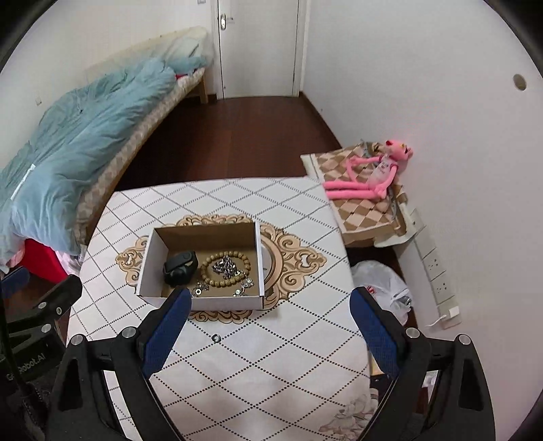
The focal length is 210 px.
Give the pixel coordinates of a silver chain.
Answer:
[225, 264]

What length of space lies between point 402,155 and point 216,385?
864 millimetres

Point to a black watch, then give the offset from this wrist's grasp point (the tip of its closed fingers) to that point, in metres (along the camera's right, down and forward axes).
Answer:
(181, 268), offset (-0.142, 0.023, 0.178)

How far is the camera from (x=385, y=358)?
6.6cm

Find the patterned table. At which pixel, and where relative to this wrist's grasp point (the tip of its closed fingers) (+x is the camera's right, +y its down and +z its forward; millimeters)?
(272, 360), offset (2, 155, 138)

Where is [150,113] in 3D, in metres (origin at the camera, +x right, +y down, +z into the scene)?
(-0.606, -0.595, 0.809)

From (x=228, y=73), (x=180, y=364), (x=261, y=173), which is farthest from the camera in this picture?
(x=228, y=73)

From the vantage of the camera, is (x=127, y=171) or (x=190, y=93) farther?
(x=190, y=93)

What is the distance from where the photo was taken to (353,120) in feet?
3.443

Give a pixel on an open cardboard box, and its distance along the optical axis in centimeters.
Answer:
[149,268], 28.9 centimeters

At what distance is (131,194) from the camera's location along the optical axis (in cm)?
46.3

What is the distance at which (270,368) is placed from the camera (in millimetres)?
259

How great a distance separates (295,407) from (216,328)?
0.174m

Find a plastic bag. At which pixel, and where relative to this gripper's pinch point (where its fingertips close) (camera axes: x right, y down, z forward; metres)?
[384, 285], offset (0.399, 0.156, 0.511)

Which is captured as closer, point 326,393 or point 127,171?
point 326,393

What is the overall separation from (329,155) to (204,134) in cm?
109.0

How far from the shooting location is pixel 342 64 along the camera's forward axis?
975mm

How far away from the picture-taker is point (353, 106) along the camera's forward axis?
1.006 metres

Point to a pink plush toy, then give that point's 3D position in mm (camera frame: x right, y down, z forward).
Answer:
(370, 176), at (413, -221, 772)

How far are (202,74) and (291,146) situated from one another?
3.684ft

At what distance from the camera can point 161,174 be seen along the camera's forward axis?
3.969 feet

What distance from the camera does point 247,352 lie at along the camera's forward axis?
0.274m

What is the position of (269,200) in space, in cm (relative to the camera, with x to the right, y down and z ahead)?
(-0.1, -6.4, 45.1)
